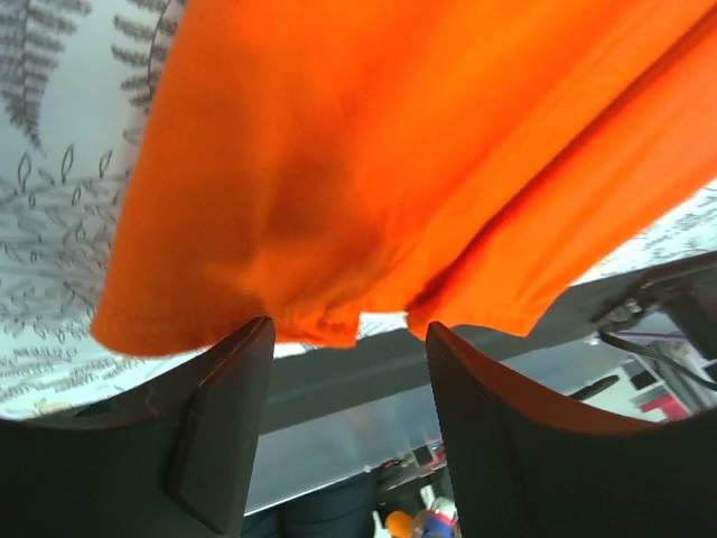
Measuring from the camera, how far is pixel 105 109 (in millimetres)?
83

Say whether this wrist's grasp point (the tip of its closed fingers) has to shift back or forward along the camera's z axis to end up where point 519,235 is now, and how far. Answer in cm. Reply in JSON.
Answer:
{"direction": "forward", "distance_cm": 2.7}

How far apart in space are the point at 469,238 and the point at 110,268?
0.124 meters

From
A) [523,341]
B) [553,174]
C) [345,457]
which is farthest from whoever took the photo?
[345,457]

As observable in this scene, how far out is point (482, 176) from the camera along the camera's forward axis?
0.142 metres

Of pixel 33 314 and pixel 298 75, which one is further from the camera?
pixel 33 314

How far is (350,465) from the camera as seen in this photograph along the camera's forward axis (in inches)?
23.21

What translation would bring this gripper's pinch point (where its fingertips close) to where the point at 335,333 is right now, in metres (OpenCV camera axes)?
(-0.004, 0.006, 0.026)

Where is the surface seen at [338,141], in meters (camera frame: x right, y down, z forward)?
(-0.003, -0.032, 0.108)

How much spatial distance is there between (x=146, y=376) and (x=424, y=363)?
0.189 metres

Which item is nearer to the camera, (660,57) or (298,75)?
(298,75)

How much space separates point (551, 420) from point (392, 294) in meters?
0.123

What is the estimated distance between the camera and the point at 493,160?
0.451 feet

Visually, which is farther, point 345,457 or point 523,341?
point 345,457

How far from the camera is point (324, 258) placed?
14.2 centimetres

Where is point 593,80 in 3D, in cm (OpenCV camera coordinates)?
(7.0, -5.5, 12.5)

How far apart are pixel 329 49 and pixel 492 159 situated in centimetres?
7.0

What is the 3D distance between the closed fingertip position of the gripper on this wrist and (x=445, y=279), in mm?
60

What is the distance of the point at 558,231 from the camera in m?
0.189

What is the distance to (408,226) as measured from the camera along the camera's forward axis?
0.479 ft

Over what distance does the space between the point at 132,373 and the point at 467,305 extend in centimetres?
14.7

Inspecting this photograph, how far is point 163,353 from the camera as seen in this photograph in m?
0.141

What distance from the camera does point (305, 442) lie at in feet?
1.242

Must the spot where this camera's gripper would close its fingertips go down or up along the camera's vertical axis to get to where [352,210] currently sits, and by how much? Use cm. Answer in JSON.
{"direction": "up", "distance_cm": 3.6}

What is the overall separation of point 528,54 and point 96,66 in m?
0.096

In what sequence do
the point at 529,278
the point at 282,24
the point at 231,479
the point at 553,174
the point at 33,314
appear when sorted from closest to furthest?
the point at 282,24 → the point at 231,479 → the point at 33,314 → the point at 553,174 → the point at 529,278

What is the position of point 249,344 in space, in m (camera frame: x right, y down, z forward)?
(-0.027, 0.019, 0.116)
